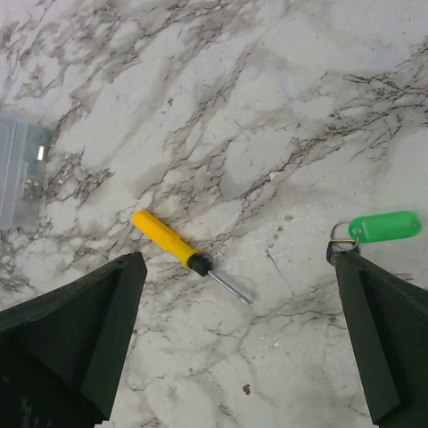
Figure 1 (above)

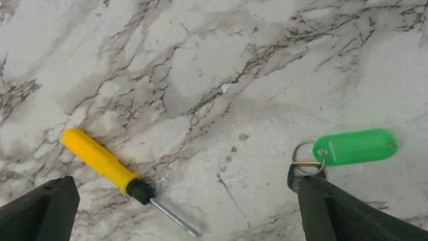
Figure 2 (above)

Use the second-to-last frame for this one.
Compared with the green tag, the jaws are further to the left in the image.
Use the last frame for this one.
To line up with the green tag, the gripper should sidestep right.
